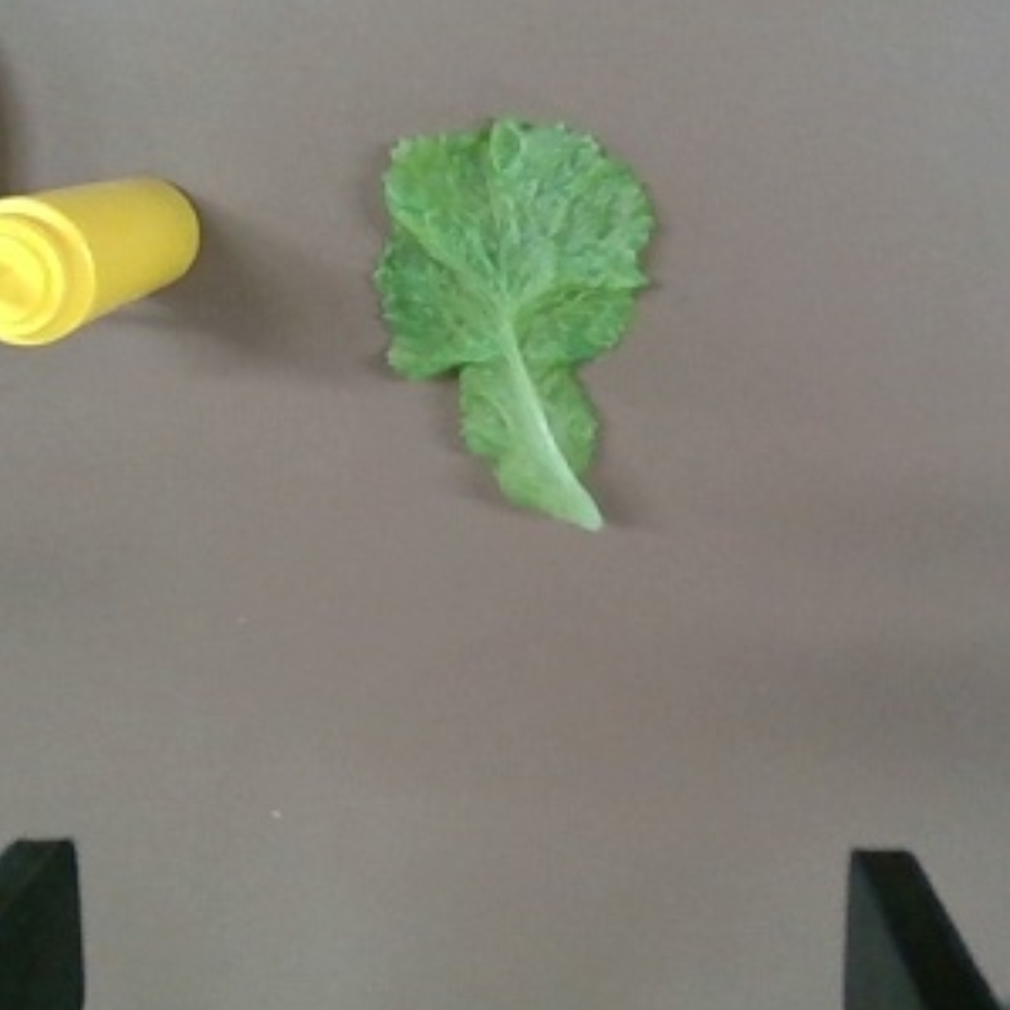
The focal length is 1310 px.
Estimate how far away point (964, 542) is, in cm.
58.3
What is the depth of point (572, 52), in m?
0.54
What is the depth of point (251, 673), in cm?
59.7
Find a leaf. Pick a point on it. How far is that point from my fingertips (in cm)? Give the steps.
Where the fingertips would meet: pixel (477, 882), depth: about 16.4 cm
Leaf: pixel (521, 228), depth: about 53.7 cm
Ahead = object depth - fingertip depth = 53.7 - 16.4 = 37.3 cm
Right of the fingertips: about -0.6 cm
Down from the fingertips: about -13.3 cm
Straight-line distance = sqrt(ahead^2 + right^2 + down^2) = sqrt(37.3^2 + (-0.6)^2 + (-13.3)^2) = 39.6 cm
